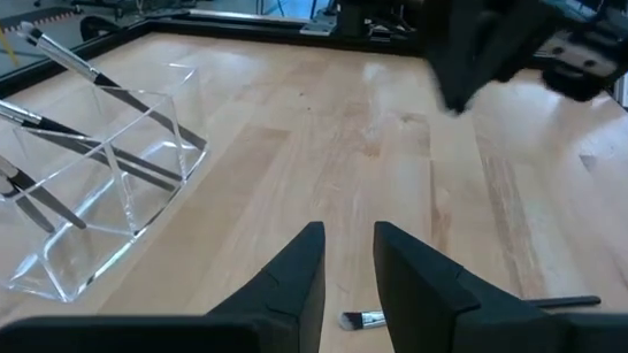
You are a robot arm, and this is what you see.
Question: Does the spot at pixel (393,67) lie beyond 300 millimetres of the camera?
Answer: yes

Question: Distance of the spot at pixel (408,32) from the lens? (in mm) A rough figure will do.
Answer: 597

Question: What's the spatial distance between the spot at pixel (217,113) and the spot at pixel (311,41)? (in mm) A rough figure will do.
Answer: 269

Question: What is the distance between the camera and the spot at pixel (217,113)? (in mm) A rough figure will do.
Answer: 417

